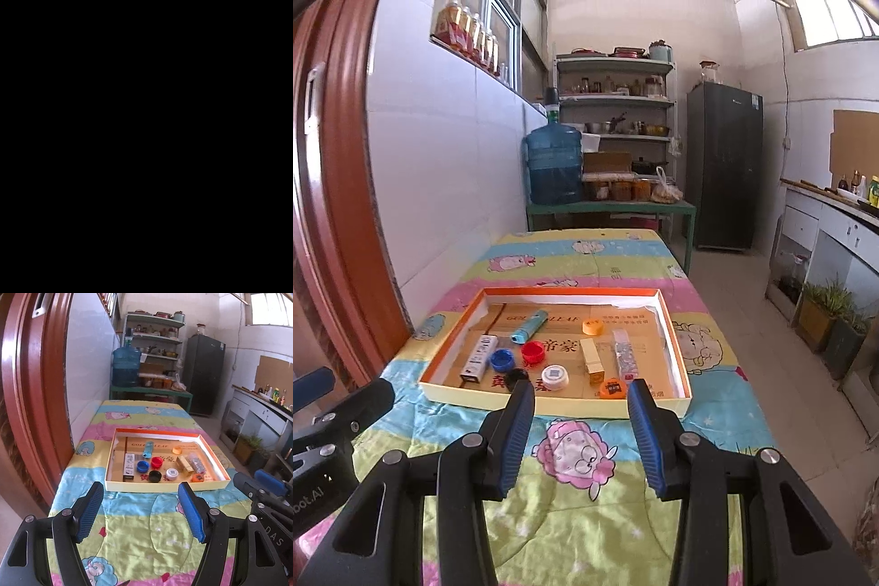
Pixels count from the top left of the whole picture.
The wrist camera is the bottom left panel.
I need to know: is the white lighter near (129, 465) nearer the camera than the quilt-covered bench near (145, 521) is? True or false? false
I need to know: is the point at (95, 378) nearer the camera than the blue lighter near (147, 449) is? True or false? false
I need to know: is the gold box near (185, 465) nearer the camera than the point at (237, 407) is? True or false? true
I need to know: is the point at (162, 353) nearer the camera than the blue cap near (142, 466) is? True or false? false
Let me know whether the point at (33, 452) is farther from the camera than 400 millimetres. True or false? false
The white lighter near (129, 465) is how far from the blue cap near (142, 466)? ~35 millimetres
